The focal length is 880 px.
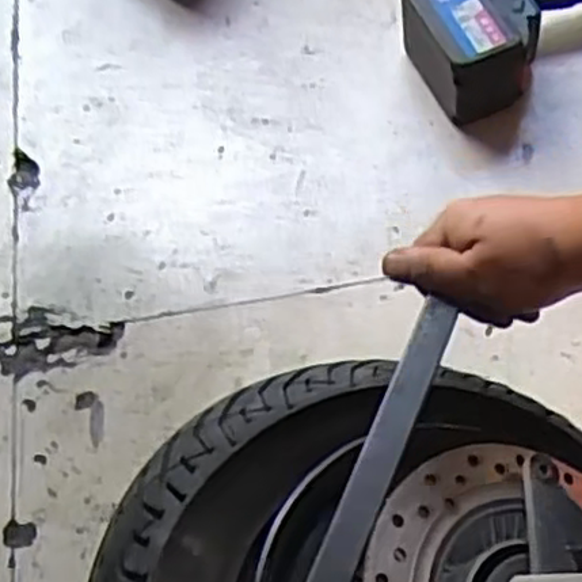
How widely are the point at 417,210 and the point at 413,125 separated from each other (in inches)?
3.29

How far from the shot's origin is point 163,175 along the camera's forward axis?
77.3 centimetres

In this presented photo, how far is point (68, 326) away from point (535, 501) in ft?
1.41

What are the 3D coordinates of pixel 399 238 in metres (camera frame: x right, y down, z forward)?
(0.088, -0.042, 0.712)

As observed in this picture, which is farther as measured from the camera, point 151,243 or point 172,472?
point 151,243

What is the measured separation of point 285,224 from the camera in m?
0.74

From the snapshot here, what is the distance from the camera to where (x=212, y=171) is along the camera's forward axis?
76.7cm

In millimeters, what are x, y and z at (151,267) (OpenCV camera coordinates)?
(-108, -17, 734)

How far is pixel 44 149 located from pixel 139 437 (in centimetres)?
27.9

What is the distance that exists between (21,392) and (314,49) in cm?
37.9

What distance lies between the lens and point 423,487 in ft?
1.37

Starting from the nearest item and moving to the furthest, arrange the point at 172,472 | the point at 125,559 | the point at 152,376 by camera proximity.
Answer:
the point at 125,559
the point at 172,472
the point at 152,376

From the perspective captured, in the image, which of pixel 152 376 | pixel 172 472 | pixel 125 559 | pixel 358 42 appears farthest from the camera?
pixel 358 42

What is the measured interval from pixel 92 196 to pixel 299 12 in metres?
0.25

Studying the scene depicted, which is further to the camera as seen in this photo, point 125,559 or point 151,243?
point 151,243

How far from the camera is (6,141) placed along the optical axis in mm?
814

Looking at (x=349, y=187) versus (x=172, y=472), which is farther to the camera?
(x=349, y=187)

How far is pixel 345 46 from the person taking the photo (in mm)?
805

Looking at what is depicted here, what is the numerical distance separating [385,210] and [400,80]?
5.26 inches

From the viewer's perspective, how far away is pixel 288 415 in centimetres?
46.2

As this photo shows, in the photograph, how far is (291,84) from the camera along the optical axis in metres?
0.80

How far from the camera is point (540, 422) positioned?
0.53 m

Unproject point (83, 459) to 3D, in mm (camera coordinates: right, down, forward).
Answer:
(-149, 124, 671)
